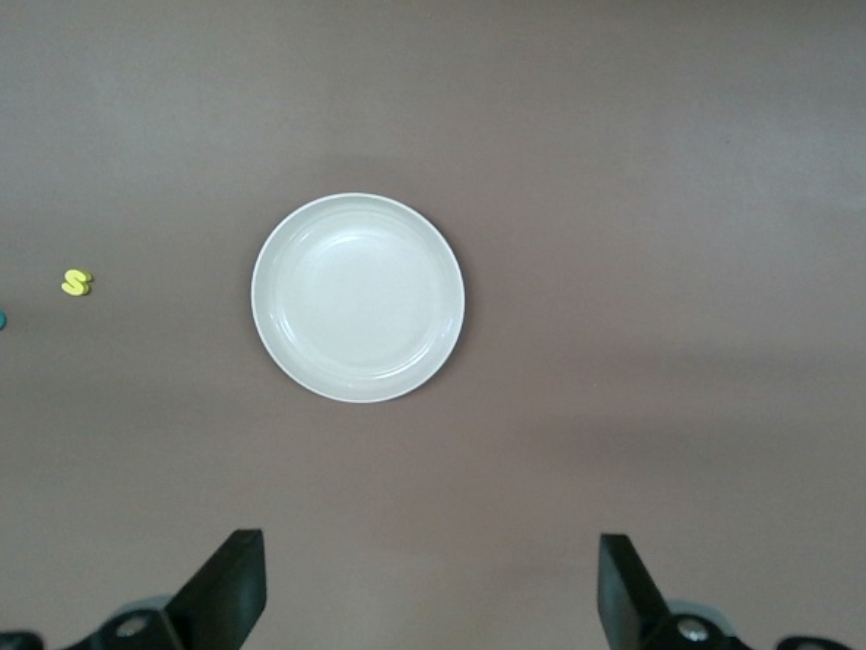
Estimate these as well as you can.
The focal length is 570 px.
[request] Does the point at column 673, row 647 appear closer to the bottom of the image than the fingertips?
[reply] yes
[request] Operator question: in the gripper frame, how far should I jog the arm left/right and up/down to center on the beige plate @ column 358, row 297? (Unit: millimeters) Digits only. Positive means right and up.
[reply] -98, 54
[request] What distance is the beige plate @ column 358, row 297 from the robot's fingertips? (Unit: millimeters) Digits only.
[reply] 414
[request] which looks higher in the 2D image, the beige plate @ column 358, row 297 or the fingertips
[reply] the beige plate @ column 358, row 297
